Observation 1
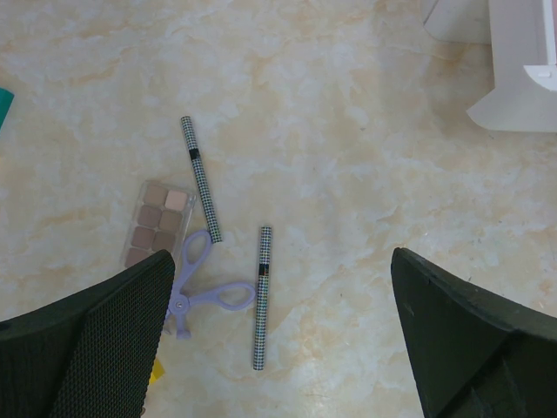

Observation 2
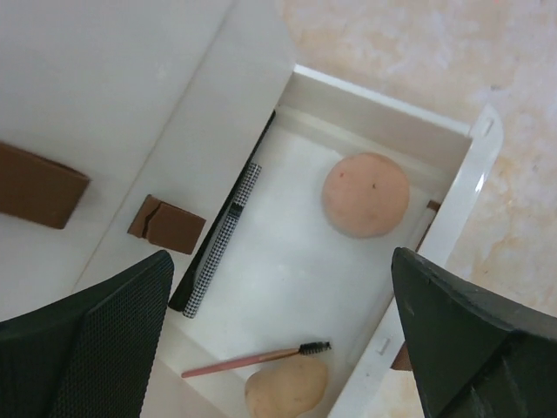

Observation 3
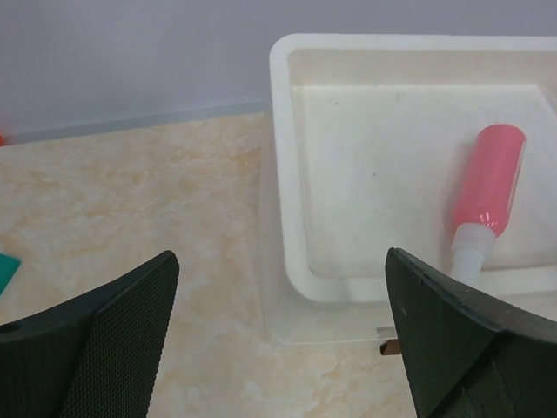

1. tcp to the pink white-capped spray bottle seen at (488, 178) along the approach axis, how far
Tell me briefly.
3.6 inches from the fingertips.
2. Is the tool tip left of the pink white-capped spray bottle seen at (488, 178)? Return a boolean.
True
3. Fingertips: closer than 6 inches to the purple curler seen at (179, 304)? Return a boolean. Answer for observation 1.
False
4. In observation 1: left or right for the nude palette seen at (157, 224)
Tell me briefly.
From what I can see, left.
